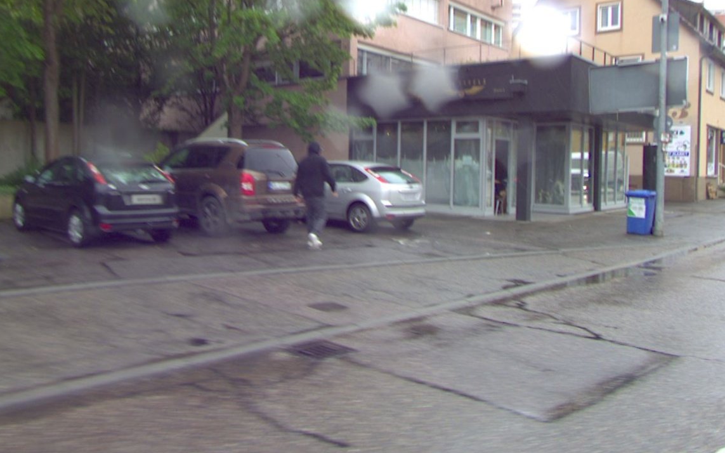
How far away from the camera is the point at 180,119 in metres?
27.1

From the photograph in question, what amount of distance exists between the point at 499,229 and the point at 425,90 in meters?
6.11

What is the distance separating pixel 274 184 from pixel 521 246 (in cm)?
491

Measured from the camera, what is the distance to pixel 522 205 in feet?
59.6

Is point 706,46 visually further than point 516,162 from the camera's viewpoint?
Yes

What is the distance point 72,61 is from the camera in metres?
18.3

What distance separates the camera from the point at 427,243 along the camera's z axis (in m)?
12.2

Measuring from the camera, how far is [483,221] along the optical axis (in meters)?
17.2

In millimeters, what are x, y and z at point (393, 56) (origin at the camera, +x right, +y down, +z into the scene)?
(1184, -6299, 24149)

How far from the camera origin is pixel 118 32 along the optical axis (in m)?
18.5

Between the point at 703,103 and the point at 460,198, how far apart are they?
16732 millimetres

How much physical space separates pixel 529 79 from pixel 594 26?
57.0 ft

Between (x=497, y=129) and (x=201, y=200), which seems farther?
(x=497, y=129)

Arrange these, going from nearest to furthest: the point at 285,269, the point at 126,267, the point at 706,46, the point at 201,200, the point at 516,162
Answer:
1. the point at 126,267
2. the point at 285,269
3. the point at 201,200
4. the point at 516,162
5. the point at 706,46

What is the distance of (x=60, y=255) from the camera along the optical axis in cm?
885

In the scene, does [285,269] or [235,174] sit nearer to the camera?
[285,269]

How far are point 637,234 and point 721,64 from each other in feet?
72.3

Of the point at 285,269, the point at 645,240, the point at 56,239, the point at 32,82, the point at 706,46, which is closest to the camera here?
the point at 285,269

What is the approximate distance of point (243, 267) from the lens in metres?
8.68

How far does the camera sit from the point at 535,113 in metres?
19.2

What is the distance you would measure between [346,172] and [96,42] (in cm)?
1115

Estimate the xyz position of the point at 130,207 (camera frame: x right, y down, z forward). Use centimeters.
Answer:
(-369, -27, 966)

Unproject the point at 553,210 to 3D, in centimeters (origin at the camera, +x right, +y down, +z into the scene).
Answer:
(620, -55, 2174)
